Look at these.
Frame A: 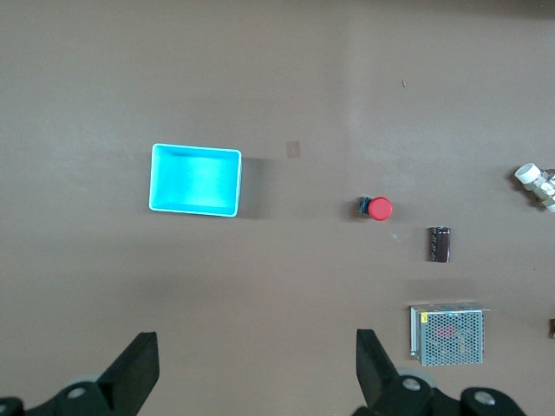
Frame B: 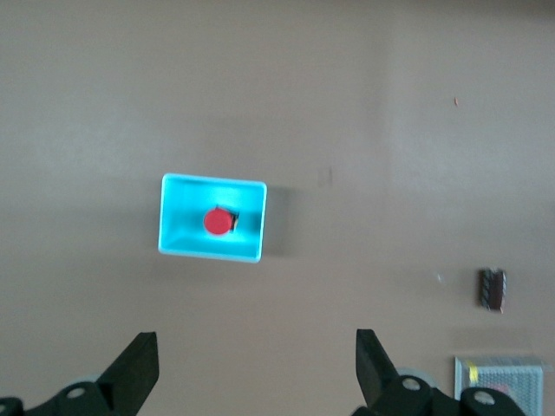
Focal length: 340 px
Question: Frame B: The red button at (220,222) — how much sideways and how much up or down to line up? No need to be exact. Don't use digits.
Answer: Left: seventy-one millimetres and up: twenty-three millimetres.

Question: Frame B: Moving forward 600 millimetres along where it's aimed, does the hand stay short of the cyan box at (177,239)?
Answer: Nope.

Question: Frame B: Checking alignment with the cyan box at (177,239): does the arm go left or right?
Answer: Left.

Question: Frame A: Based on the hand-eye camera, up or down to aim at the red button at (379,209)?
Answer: Up.

